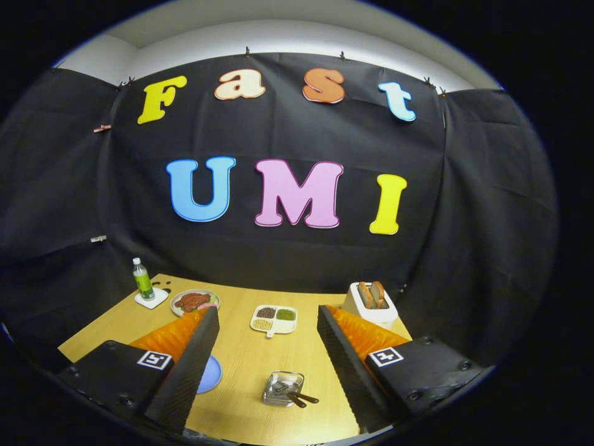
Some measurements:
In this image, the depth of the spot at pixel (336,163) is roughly 76 cm.
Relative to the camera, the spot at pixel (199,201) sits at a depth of 79 cm.
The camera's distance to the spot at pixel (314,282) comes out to 89 cm.
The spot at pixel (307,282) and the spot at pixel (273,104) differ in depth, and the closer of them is the spot at pixel (273,104).
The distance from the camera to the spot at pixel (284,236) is 84 cm.
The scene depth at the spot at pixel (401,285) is 91 cm.
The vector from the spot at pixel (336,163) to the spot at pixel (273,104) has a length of 38 cm.
